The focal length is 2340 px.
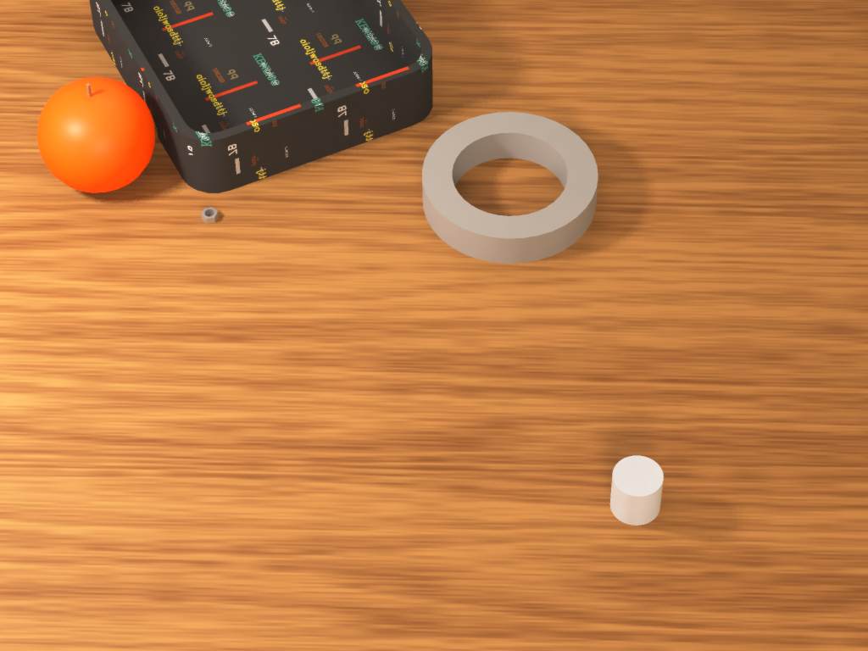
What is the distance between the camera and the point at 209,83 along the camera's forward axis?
5.326 feet

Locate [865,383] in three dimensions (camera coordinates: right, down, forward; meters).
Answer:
(0.267, 0.036, 1.449)

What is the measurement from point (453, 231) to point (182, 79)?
245 millimetres

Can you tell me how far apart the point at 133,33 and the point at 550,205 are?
1.135ft

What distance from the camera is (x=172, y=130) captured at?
154.4cm

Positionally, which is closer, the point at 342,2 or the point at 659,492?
the point at 659,492

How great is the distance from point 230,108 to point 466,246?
0.209 m

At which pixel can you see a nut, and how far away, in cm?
[209,218], 153.8 cm

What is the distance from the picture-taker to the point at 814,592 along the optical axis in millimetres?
1349

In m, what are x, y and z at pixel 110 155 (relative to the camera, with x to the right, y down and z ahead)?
(-0.209, -0.110, 1.513)

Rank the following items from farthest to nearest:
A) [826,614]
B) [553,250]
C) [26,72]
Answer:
1. [26,72]
2. [553,250]
3. [826,614]

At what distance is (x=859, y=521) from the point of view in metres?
1.381

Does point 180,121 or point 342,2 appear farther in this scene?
point 342,2

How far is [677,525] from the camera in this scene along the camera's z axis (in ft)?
4.529

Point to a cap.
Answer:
(637,490)

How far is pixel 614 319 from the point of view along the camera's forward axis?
1485 mm

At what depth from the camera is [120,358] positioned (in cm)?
146.8

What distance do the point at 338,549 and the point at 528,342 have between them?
7.70 inches

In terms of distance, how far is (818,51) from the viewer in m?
1.643
